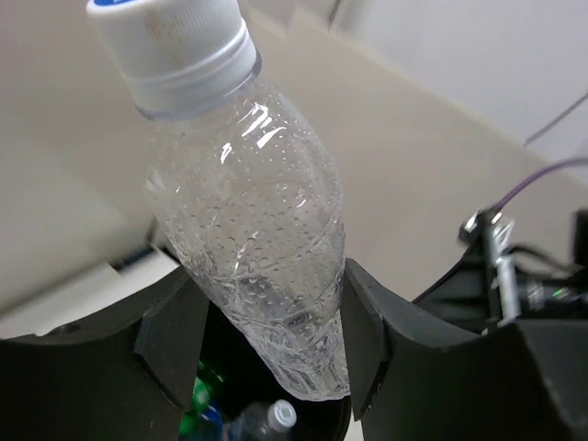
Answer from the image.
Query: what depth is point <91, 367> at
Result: ~6.0 cm
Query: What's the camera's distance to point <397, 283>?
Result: ~67.2 cm
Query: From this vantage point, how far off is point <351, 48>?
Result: ~55.7 cm
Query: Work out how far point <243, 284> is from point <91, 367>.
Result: ~5.4 cm
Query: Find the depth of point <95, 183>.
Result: ~55.5 cm
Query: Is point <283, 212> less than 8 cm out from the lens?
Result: No
